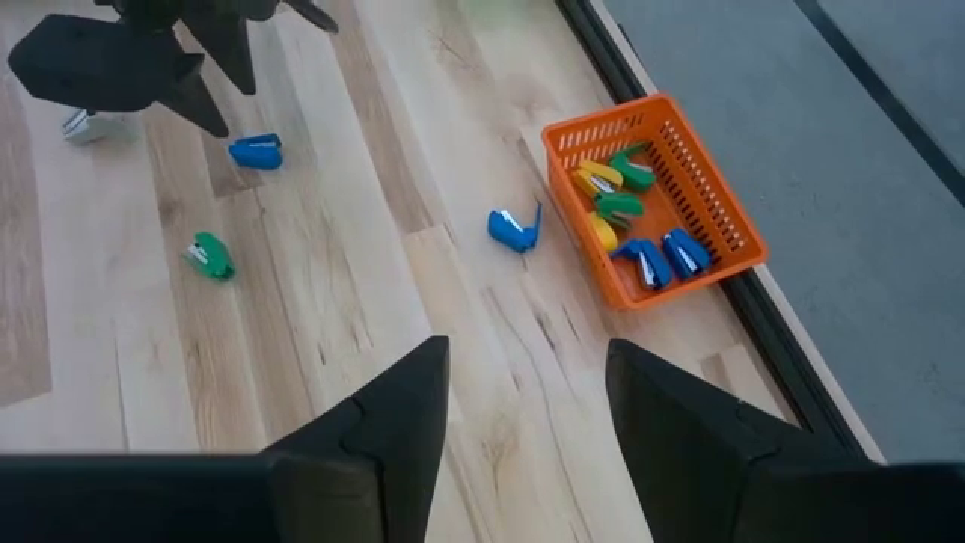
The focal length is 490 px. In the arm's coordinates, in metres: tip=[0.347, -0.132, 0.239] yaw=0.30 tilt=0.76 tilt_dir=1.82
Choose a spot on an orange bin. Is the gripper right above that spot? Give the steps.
Orange bin: pixel (691, 204)
Spot straight below the gripper: (480, 440)
Offset right in the image ≈ 0.166 m
Offset up in the image ≈ 0.179 m
Image right, in the arm's axes = (cos(yaw), sin(yaw)) = (cos(0.30), sin(0.30)) = (0.955, 0.296)
Image up, in the arm's axes = (-sin(yaw), cos(yaw)) = (-0.296, 0.955)
Move = offset right * image right + offset up * image up = 0.166 * (0.955, 0.296) + 0.179 * (-0.296, 0.955) = (0.106, 0.220) m
New position = tip + move = (0.347, -0.132) + (0.106, 0.220) = (0.453, 0.088) m
Distance to move = sqrt(0.106^2 + 0.220^2) = 0.244 m
Lined up (within 0.02 m)? 0.244 >= 0.02, so no
